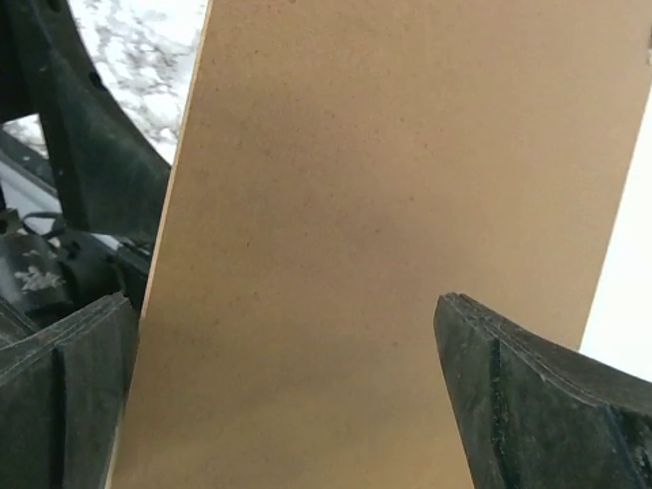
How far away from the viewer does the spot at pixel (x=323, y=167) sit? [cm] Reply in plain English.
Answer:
The distance from the camera to the spot at pixel (x=323, y=167) is 15.9 centimetres.
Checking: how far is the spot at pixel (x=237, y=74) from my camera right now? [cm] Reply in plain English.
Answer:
The spot at pixel (x=237, y=74) appears at a camera distance of 13.3 centimetres.
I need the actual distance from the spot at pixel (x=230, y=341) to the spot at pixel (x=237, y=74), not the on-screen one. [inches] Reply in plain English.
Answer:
A string stretched from the spot at pixel (x=230, y=341) to the spot at pixel (x=237, y=74) would measure 2.9 inches.
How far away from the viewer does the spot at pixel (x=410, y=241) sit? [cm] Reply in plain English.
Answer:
From the viewpoint of this photo, the spot at pixel (x=410, y=241) is 20.3 centimetres away.
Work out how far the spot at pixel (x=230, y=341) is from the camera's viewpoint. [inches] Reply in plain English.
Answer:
The spot at pixel (x=230, y=341) is at a depth of 6.0 inches.
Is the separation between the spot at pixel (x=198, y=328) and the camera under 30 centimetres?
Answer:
Yes
